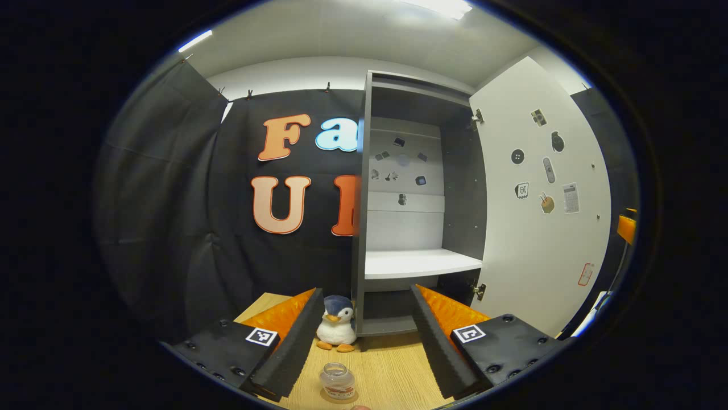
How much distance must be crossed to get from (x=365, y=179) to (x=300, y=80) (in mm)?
1091

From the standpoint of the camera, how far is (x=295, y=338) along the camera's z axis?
70 mm

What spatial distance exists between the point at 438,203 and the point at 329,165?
0.542 meters

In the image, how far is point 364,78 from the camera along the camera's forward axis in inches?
36.24

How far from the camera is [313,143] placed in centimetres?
85.2

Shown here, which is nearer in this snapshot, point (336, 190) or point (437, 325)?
point (437, 325)

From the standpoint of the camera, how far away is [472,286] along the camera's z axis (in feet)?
1.410

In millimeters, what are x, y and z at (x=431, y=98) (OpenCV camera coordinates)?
(222, -403, 461)

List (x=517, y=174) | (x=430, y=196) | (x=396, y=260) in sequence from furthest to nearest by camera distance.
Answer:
(x=430, y=196) > (x=396, y=260) > (x=517, y=174)

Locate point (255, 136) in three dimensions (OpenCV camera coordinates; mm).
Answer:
(-596, -443, 811)

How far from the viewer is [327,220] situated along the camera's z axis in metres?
0.817

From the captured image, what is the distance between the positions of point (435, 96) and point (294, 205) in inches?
30.46

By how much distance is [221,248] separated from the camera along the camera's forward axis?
0.728m

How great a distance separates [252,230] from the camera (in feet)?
2.626

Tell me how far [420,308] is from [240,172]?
1027 mm

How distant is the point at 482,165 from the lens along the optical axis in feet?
1.523

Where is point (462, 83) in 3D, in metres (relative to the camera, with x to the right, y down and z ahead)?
(1.051, -1.476, 1.266)

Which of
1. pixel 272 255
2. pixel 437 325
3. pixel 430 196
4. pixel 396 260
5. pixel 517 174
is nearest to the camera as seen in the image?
pixel 437 325

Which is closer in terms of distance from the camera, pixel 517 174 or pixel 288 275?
pixel 517 174

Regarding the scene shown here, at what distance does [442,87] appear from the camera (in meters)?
0.437

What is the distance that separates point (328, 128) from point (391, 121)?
0.344 meters

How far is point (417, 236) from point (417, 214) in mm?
98
